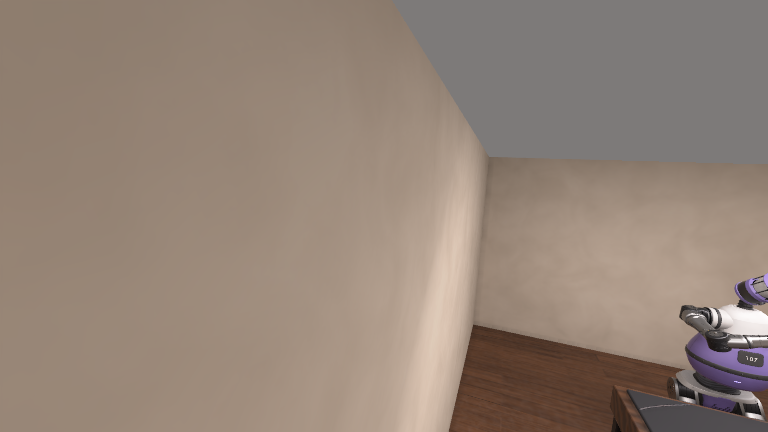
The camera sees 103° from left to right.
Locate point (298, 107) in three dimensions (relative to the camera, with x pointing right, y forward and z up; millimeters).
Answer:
(-94, 342, 120)

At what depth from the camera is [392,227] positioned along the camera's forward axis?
0.68m

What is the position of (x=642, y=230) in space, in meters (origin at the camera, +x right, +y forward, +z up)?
(2.803, 3.365, -0.157)

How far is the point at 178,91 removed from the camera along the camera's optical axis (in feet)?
0.72

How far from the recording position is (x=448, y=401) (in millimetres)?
2133

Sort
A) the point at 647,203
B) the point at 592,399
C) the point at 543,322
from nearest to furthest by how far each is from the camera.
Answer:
the point at 592,399 → the point at 647,203 → the point at 543,322

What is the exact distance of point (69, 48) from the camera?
164 mm

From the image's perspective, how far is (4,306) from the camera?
15.1 centimetres

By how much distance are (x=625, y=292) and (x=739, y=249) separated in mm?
1060

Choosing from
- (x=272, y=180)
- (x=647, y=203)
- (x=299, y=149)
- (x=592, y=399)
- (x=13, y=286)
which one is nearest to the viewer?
(x=13, y=286)

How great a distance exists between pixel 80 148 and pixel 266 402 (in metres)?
0.30

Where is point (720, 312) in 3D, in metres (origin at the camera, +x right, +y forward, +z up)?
(2.133, 1.967, -0.612)

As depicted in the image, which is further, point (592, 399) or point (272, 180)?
point (592, 399)

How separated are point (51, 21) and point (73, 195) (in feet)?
0.29

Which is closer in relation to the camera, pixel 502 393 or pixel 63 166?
pixel 63 166

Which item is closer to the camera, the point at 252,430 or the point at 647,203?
the point at 252,430

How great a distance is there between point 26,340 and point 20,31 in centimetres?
15.2

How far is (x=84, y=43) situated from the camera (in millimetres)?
169

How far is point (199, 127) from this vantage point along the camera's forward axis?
0.774ft

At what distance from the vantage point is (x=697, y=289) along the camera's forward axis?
127.70 inches

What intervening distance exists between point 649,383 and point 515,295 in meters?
1.44

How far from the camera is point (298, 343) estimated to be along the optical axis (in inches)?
15.21

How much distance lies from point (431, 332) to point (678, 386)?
223.0 centimetres
